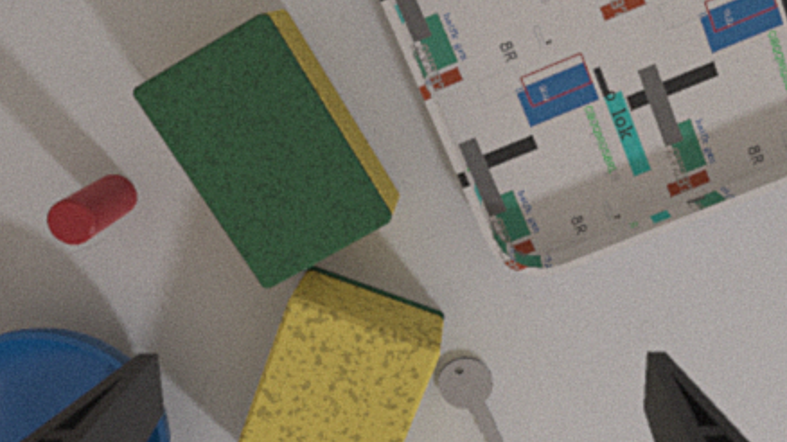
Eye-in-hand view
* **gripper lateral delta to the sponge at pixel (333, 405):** 2.0 inches to the left
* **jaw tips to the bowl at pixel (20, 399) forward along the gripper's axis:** 10.0 inches
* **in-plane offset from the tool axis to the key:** 0.3 inches to the right, 5.7 inches down
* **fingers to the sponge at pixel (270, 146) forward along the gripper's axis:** 8.7 inches
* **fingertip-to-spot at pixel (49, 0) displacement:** 6.7 inches to the left, 1.5 inches up, 10.3 inches forward
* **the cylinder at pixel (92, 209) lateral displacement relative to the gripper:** 5.7 inches to the left
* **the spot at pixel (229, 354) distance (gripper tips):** 12.0 inches
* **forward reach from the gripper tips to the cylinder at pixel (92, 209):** 8.6 inches
